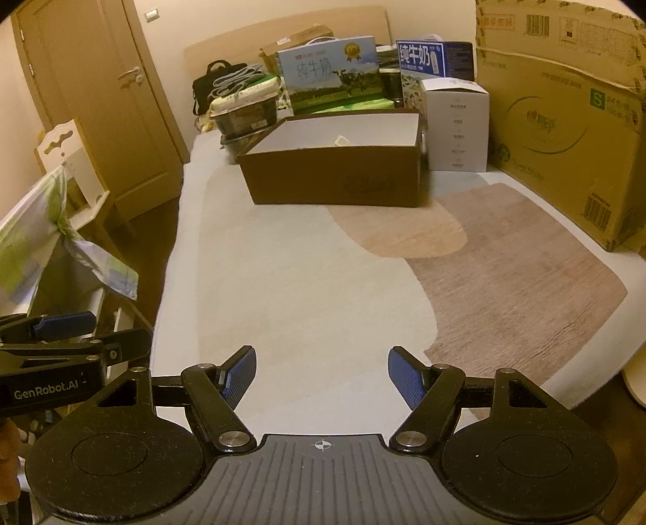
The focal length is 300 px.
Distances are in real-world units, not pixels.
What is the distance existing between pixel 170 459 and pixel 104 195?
1.809 metres

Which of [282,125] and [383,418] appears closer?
[383,418]

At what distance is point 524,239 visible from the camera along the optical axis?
1.331 feet

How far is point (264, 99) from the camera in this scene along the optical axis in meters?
0.728

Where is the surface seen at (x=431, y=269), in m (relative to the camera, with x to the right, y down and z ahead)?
(0.150, -0.013, 0.403)

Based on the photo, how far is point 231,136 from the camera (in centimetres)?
78.2

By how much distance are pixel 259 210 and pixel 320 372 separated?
39.1 cm

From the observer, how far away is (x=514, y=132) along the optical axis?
0.467m

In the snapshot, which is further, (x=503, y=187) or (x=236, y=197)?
(x=236, y=197)

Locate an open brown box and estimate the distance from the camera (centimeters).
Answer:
(339, 177), 51.4 centimeters

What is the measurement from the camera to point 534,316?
0.309 meters

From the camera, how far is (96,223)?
1149 millimetres

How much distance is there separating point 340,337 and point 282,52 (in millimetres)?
728

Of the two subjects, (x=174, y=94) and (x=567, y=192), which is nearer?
(x=567, y=192)

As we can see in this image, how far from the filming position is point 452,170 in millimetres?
582

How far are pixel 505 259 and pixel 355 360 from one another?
0.878 feet

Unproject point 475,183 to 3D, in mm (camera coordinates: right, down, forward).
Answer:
(309, -193, 535)

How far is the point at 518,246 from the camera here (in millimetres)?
398

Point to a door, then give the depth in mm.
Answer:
(96, 100), 1268 mm

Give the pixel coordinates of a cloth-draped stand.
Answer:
[27, 235]
